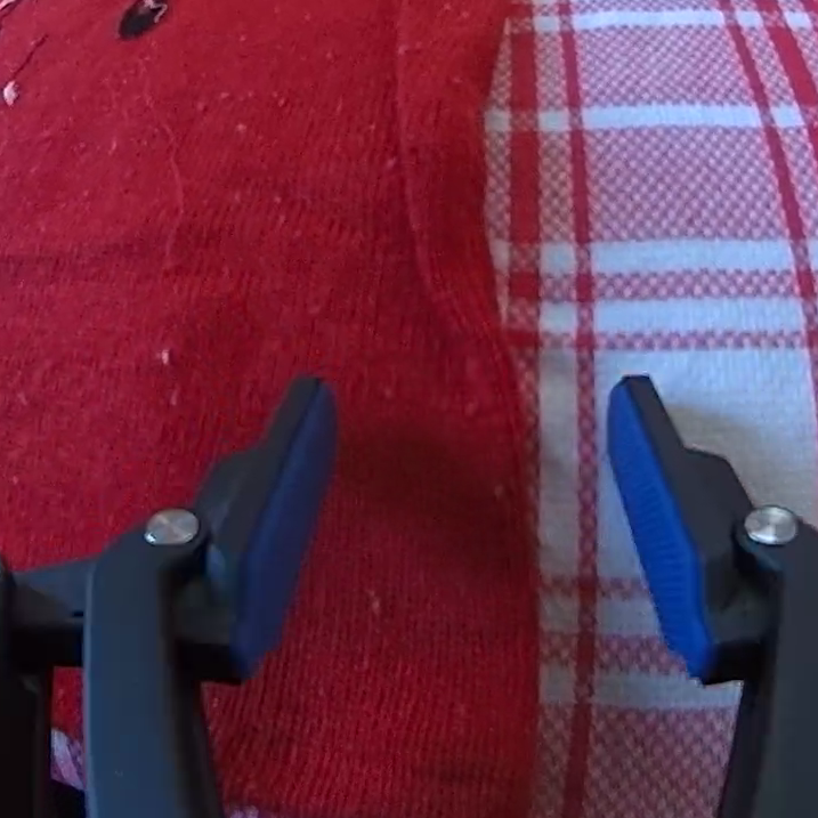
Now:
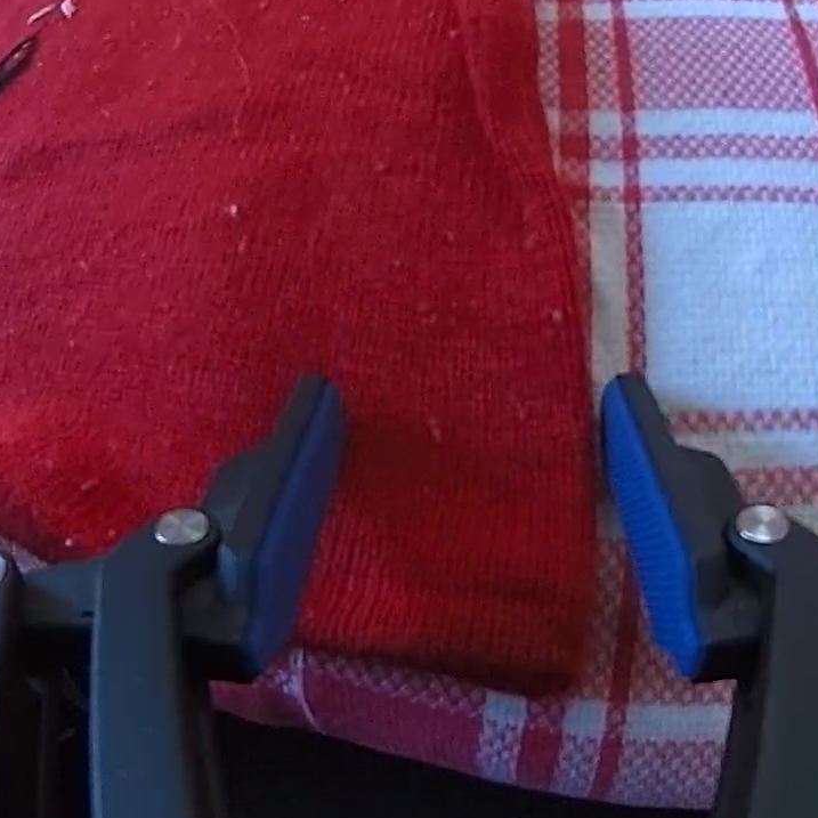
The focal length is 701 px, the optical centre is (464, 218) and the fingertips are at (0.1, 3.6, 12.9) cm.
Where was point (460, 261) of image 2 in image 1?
[399, 422]
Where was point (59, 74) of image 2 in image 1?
out of view
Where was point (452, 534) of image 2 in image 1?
[393, 707]
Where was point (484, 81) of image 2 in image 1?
[423, 220]
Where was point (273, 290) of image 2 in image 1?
[206, 446]
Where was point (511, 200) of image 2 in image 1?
[452, 356]
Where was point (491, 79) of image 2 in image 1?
[430, 217]
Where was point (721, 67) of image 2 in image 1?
[687, 189]
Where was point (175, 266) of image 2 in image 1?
[110, 410]
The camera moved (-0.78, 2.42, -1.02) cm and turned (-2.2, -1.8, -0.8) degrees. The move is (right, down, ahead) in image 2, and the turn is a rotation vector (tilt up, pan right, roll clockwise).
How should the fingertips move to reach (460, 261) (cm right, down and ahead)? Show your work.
Match in image 1: (399, 422)
Lens distortion: small
With the camera's turn undone = (399, 422) rotated by (2.2, 1.8, 0.8) degrees = (419, 392)
Disparity in y = 392 - 261 = 131 px
Pixels from centre = 392 - 218 = 174 px
Depth = (focal length × move down - pixels from centre × move ahead) / disparity = (701 × 2.42 - 174 × (-1.02)) / 131 = (1696.42 - (-177.48)) / 131 = 1873.9 / 131 = 14.3 cm
Right of the camera = (x - centre x) × depth / focal length = (460 - 464) × 14.3 / 701 = -0.1 cm
Down from the camera = (y - centre y) × depth / focal length = (261 - 218) × 14.3 / 701 = 0.9 cm
Offset = (right, down, depth) - fingertips = (-0.1, 0.9, 14.3) - (0.1, 3.6, 12.9) = (-0.2, -2.7, 1.4) cm
Is that point where the fingertips would close? no
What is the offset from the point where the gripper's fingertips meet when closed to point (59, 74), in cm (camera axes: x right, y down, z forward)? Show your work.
Match in image 1: out of view, so can't triangulate
Estimated depth ≈ 20.1 cm
Right of the camera ≈ -13.4 cm
Down from the camera ≈ -4.8 cm
Offset = (right, down, depth) - fingertips = (-13.4, -4.8, 20.1) - (0.1, 3.6, 12.9) = (-13.5, -8.4, 7.2) cm
Is that point where the fingertips would close? no
